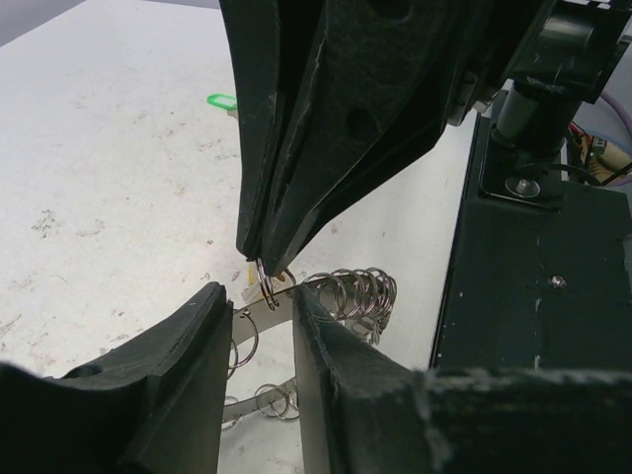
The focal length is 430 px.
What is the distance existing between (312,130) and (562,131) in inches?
16.01

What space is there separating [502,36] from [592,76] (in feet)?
1.024

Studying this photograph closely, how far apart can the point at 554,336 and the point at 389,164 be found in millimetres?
244

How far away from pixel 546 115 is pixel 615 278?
0.158 m

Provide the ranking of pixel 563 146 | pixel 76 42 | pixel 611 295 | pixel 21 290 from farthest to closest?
pixel 76 42
pixel 563 146
pixel 611 295
pixel 21 290

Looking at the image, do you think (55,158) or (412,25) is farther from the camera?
(55,158)

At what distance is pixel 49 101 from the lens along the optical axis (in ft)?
1.683

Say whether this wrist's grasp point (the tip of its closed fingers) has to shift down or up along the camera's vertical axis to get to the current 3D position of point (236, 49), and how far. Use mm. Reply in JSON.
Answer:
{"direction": "up", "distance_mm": 65}

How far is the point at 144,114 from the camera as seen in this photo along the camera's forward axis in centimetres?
49.7

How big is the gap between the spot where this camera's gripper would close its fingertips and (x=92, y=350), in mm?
210

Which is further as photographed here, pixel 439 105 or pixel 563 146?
pixel 563 146

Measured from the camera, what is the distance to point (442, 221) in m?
0.393

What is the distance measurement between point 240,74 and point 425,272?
10.86 inches

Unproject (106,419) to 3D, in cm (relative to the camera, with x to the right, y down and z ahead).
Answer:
(-2.3, 2.0, 4.5)

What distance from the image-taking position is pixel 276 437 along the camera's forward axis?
260mm

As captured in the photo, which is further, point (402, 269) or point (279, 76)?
point (402, 269)

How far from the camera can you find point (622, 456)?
0.031 metres

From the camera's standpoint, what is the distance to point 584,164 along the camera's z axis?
45.7 cm

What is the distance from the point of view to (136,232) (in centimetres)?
36.9

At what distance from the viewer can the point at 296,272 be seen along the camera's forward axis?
34.7 centimetres

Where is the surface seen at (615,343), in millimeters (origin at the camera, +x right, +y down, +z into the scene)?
(208, 74, 316)

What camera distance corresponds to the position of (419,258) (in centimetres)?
36.3

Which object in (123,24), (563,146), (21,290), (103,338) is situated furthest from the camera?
(123,24)

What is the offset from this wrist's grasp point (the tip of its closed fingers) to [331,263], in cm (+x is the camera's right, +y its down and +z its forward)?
(3.2, 0.3, 20.7)

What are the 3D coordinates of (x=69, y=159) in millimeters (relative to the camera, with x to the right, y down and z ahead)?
(-265, -84, 435)

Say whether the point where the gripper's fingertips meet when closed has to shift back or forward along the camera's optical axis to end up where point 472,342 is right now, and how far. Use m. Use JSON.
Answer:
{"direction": "forward", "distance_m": 0.164}

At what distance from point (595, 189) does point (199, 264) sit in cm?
37.3
